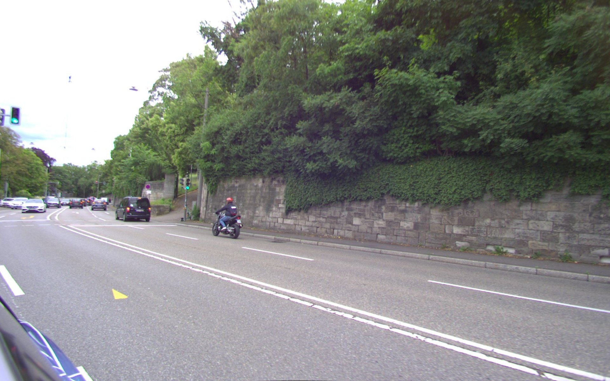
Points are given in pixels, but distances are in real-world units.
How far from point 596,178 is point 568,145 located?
105 centimetres

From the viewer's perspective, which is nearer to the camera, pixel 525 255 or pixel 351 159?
pixel 525 255

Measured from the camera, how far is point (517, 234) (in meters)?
9.11

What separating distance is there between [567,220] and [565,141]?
2.13 metres

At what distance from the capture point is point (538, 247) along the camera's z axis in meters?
8.77

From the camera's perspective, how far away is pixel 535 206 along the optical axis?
8.89 m

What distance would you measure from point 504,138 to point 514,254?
3225 millimetres

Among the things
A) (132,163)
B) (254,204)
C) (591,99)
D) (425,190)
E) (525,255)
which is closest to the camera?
(591,99)

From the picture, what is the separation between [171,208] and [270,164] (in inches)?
710

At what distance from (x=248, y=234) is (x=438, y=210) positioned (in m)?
7.08

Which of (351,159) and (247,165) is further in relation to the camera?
(247,165)

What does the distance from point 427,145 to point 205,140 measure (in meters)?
13.9

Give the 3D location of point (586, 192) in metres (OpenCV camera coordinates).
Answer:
(7.40, 0.09, 8.21)

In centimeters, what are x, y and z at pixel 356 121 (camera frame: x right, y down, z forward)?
(204, -242, 1155)

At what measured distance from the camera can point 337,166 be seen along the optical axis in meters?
13.1

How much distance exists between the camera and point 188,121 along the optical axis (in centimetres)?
3306

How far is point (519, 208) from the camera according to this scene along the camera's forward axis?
9135 millimetres

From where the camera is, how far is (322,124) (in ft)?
43.4

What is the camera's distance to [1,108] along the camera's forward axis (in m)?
17.7

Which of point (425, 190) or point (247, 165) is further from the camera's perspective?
point (247, 165)

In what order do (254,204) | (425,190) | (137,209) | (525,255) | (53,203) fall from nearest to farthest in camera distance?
(525,255), (425,190), (254,204), (137,209), (53,203)

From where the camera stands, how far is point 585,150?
780 centimetres

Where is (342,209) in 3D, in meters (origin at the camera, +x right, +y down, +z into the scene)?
(1.76, 0.81, 13.41)
